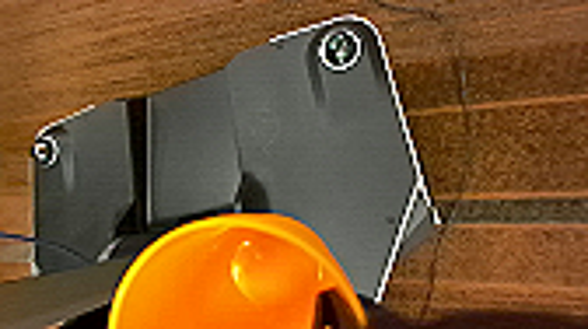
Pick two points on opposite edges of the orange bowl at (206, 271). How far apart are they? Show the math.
Physical span ≈ 7.2 cm
Endpoints: (127, 271), (341, 271)
Span in the image = 341 − 127 = 214 px
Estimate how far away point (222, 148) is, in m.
0.505
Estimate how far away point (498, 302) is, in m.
0.565
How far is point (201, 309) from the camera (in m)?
0.138
